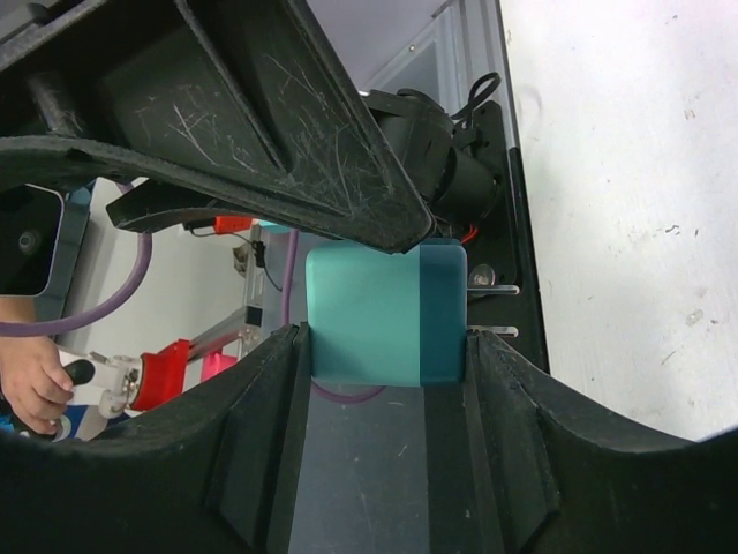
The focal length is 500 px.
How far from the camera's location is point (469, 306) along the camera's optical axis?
17.74 inches

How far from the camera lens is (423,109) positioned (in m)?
0.37

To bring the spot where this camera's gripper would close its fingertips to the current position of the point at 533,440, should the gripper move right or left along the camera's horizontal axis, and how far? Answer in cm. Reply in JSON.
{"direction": "right", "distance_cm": 1.8}

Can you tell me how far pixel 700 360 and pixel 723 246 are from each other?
0.07 metres

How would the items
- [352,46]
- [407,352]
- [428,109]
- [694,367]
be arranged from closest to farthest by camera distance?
1. [407,352]
2. [694,367]
3. [428,109]
4. [352,46]

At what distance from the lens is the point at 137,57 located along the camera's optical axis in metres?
0.12

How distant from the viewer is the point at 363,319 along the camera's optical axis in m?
0.14

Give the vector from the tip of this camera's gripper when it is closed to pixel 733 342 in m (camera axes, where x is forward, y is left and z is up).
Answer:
(0.129, -0.208, -0.020)

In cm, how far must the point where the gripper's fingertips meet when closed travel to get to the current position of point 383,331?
1.3

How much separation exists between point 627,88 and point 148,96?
37.7 centimetres

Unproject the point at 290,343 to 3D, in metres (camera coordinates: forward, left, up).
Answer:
(0.127, 0.019, -0.017)

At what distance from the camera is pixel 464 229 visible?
0.46m

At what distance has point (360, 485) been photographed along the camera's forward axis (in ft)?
1.69

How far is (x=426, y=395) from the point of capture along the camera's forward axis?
18.52 inches

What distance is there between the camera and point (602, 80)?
40.0cm

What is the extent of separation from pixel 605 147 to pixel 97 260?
2.19 m

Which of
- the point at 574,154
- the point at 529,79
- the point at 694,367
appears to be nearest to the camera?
the point at 694,367

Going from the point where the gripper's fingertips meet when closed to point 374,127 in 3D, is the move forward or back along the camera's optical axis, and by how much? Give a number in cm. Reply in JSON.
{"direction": "back", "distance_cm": 3.4}

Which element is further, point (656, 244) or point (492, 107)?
point (492, 107)

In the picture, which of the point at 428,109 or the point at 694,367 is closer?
the point at 694,367

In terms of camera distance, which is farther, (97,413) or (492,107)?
(97,413)

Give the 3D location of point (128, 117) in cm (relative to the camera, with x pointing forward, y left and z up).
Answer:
(12.2, 5.7, 3.8)

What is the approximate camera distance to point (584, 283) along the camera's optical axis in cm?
36.7

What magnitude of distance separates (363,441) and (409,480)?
0.273 ft

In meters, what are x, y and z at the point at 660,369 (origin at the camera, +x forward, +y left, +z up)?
(0.308, -0.186, -0.059)

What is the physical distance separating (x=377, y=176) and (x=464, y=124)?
42.9 centimetres

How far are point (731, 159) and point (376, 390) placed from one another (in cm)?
37.0
